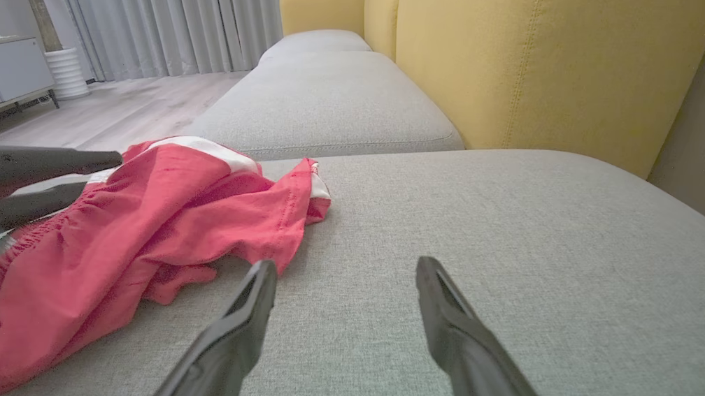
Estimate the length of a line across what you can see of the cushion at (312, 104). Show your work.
Actual size ≈ 48.5 cm
Endpoints: (207, 110), (429, 98)
Size in pixels = √((429 - 207)² + (110 - 98)²) = 222 px
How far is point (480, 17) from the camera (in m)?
0.59
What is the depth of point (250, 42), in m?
3.24
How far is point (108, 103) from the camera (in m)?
2.52
